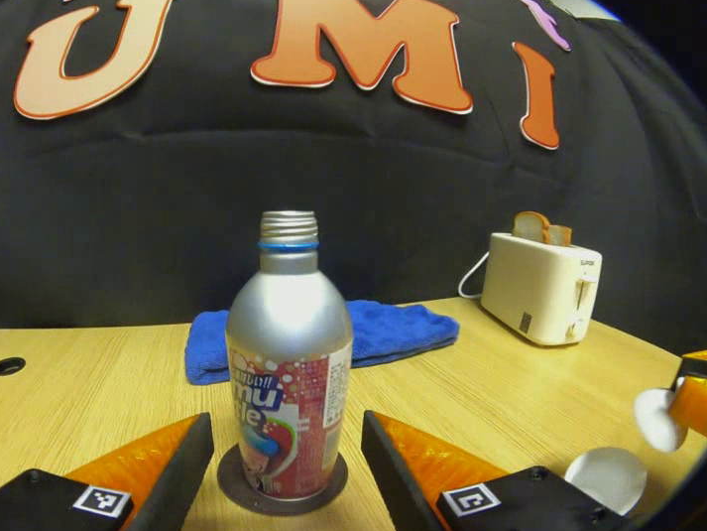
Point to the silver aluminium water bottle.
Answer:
[289, 361]

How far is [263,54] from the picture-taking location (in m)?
0.349

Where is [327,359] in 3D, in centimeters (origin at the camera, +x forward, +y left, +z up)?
(13.2, 1.0, -4.6)

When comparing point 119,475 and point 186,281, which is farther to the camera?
point 186,281

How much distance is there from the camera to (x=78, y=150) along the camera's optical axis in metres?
0.288

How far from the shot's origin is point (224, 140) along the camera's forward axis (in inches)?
14.69

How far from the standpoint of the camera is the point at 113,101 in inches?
11.34

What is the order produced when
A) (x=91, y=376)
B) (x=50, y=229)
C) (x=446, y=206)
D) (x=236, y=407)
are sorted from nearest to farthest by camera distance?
1. (x=236, y=407)
2. (x=91, y=376)
3. (x=50, y=229)
4. (x=446, y=206)

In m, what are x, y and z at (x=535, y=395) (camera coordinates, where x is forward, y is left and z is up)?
(0.304, -0.229, -0.163)

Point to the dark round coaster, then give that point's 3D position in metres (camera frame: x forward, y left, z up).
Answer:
(286, 504), at (0.151, 0.033, -0.180)

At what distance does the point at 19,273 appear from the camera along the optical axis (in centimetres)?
28.5

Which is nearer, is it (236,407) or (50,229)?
(236,407)

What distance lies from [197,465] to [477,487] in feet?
0.387

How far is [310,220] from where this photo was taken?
14.2 cm

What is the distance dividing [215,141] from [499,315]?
21.96 inches

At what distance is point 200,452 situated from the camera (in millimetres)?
110

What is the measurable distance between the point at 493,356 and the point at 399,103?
450mm

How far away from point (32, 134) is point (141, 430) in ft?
1.600

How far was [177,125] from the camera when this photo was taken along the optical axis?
341 millimetres
